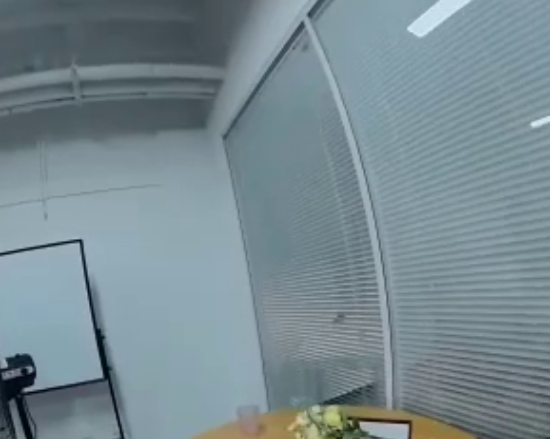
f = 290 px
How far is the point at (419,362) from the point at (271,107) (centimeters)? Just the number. 148.6
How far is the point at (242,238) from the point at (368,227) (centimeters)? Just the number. 118.5
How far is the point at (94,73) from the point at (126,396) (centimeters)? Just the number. 232.3
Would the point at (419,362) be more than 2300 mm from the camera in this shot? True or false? false
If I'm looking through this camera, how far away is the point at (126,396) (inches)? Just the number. 63.9
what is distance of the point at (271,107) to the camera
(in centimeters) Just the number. 174.5
